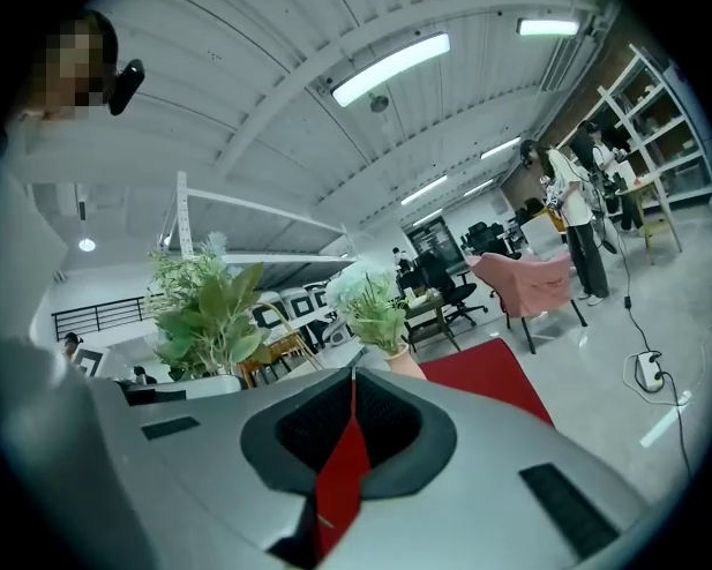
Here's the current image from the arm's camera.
Relative to the camera, the spot at x=484, y=233 sits at a depth of 104 inches.
Comparing the spot at x=481, y=231 and the vase at pixel x=402, y=361, the smaller distance from the camera belongs to the vase at pixel x=402, y=361.
A straight line from the red tabletop at pixel x=484, y=374 to the vase at pixel x=402, y=361 would be 7 inches long.
